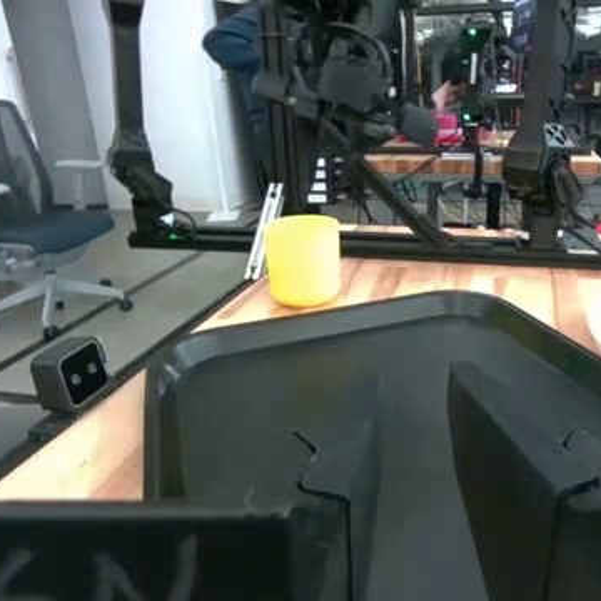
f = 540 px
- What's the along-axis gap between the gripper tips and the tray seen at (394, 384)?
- Roughly 12.0 in.
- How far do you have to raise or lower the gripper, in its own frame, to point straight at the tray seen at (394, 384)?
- Down 6.7 in.
